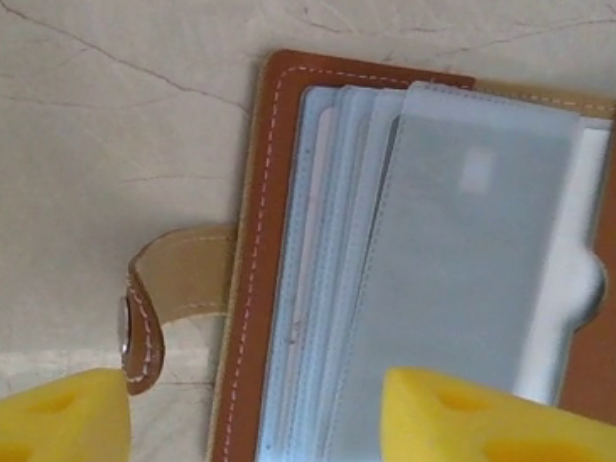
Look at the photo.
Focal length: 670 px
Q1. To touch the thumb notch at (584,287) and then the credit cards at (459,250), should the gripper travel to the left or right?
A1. left

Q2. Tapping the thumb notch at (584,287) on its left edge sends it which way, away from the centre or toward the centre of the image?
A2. away from the centre

